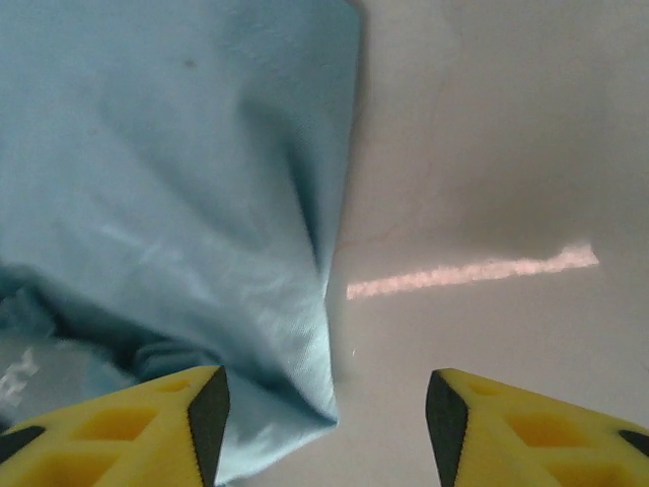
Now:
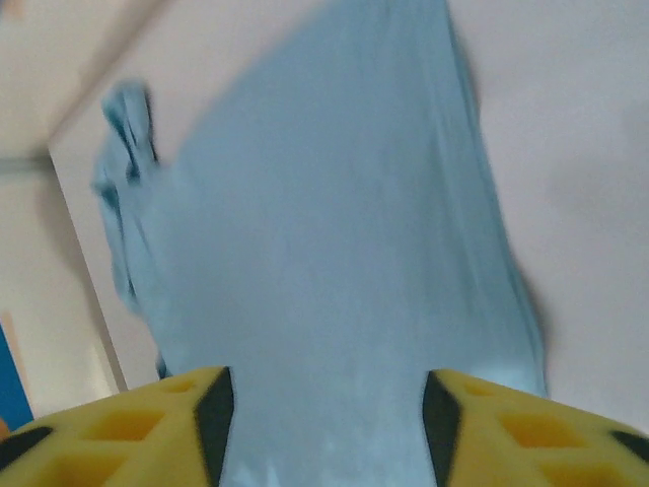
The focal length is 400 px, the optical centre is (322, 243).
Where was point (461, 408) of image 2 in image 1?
on the gripper
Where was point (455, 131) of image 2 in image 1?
out of view
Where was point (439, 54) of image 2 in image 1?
out of view
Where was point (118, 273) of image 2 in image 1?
out of view
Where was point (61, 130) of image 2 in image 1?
out of view
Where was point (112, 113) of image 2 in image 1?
out of view
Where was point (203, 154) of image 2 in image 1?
out of view
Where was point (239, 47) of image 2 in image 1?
out of view
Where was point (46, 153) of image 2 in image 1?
out of view
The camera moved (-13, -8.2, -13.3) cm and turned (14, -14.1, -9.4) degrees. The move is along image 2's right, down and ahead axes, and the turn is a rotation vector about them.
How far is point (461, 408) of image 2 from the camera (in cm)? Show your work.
In image 1: it moves with the camera, so can't triangulate
Depth: about 7.0 cm
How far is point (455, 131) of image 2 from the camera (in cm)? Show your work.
In image 1: out of view, so can't triangulate
Depth: about 25.6 cm
